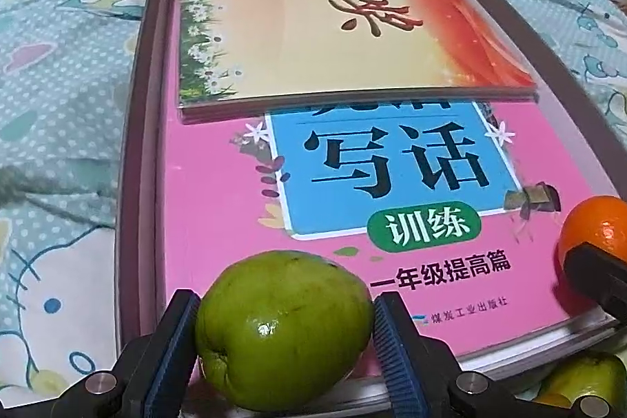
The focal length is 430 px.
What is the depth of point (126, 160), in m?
0.140
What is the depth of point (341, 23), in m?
0.232
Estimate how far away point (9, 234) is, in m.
0.149
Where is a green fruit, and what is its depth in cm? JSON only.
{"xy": [283, 330], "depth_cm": 9.3}
